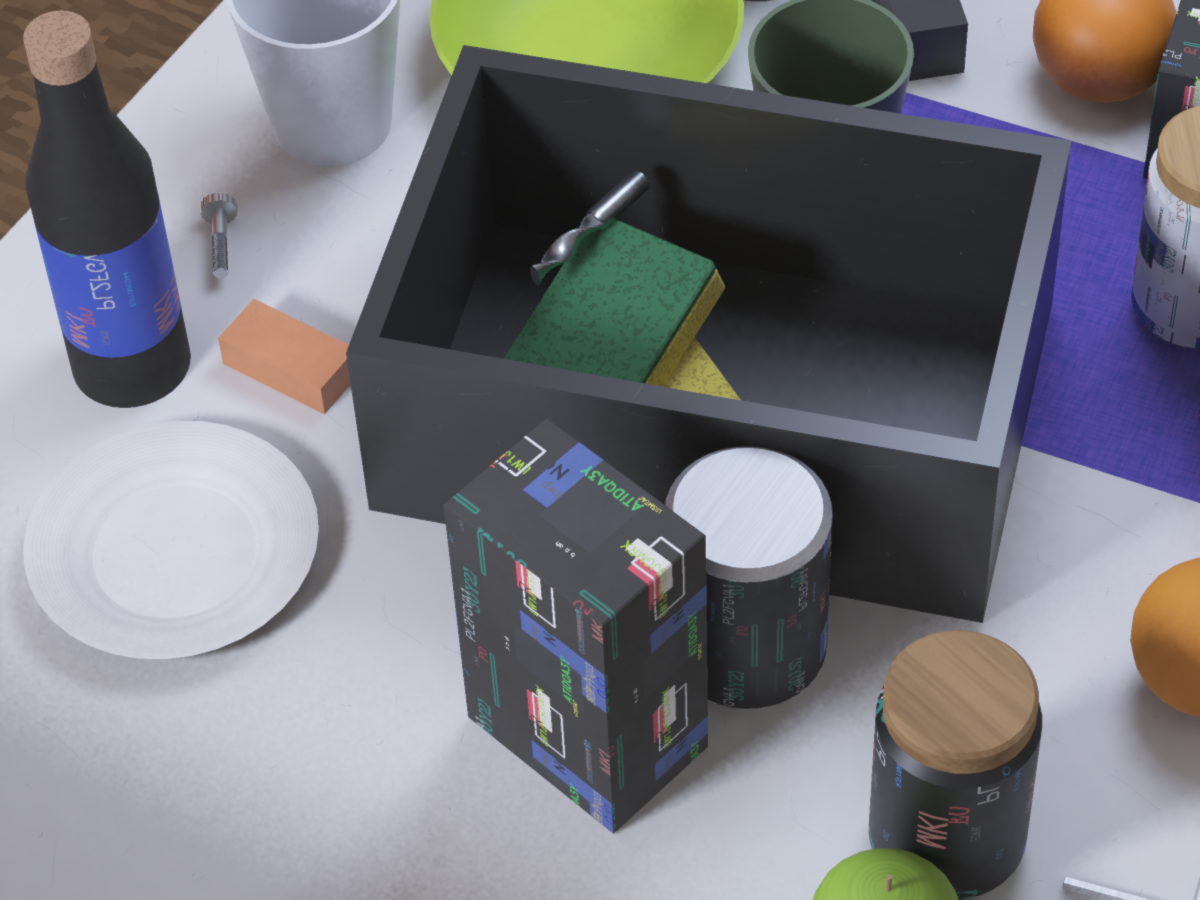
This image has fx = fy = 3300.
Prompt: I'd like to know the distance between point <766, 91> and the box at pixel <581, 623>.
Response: Roughly 0.36 meters.

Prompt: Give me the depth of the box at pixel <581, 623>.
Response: Roughly 1.36 meters.

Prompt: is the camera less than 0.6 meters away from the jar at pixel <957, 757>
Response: No.

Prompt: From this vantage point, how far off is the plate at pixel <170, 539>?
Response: Roughly 1.58 meters.

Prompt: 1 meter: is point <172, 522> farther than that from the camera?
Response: Yes.

